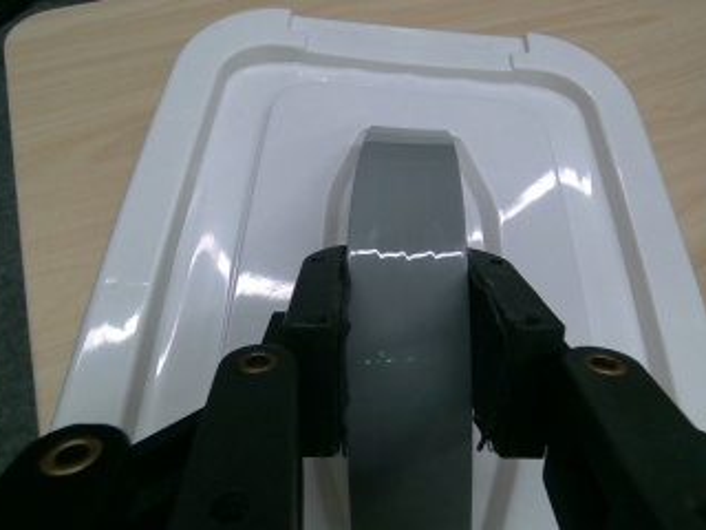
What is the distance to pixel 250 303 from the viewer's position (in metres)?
0.126

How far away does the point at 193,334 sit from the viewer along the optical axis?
0.118 meters

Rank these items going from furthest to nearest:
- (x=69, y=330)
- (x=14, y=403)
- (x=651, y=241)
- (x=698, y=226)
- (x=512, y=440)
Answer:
(x=14, y=403) → (x=698, y=226) → (x=69, y=330) → (x=651, y=241) → (x=512, y=440)

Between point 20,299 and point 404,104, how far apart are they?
89.8 centimetres

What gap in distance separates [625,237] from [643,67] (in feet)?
0.500

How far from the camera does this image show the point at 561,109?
0.176m

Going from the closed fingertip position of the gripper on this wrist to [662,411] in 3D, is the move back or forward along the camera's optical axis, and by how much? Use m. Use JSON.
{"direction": "back", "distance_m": 0.053}

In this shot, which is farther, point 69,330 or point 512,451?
point 69,330

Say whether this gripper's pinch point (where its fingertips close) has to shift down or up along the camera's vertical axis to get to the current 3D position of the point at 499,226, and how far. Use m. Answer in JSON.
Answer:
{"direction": "up", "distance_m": 0.019}

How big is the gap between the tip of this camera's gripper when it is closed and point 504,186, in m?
0.070

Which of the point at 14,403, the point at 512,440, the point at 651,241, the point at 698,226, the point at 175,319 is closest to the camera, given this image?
the point at 512,440

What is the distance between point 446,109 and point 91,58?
0.185 m

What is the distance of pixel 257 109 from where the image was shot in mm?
167

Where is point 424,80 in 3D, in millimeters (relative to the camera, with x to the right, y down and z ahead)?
(27, -68, 176)

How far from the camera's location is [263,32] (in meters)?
0.175

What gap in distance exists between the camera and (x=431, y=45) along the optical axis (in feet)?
0.587

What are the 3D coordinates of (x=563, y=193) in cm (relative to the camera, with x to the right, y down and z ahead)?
(7.2, -2.5, 16.1)

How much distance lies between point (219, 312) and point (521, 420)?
7.9 centimetres

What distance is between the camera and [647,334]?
161 mm

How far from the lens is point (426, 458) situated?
8.1 cm

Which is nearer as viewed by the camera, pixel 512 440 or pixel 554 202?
pixel 512 440

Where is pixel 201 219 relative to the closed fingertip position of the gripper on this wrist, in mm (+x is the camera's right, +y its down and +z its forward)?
(-57, -20, 27)

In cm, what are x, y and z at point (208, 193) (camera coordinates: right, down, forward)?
(-4.4, -2.2, 14.6)

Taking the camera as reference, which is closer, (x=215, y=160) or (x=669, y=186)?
(x=215, y=160)

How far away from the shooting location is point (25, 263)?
18.5 centimetres

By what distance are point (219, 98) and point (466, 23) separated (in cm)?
16.4

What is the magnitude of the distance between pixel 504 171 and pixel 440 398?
0.344 ft
